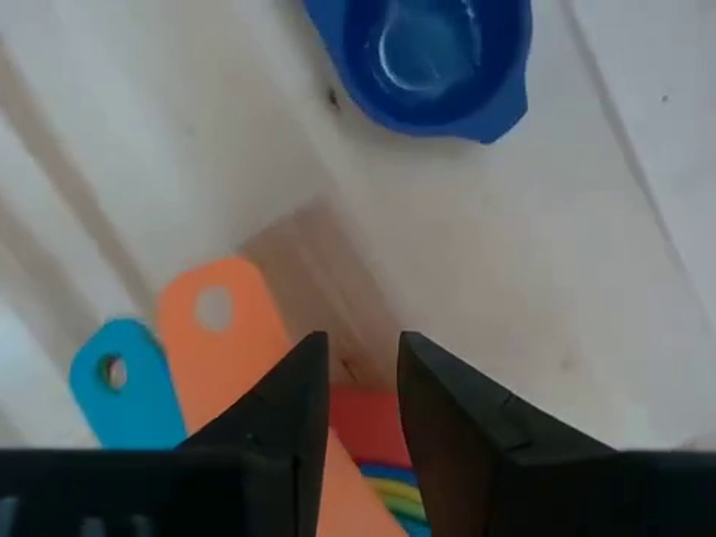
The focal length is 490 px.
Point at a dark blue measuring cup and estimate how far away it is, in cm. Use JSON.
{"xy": [427, 54], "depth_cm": 14.5}
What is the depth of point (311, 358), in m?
0.09
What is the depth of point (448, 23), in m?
0.14
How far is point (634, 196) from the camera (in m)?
0.16
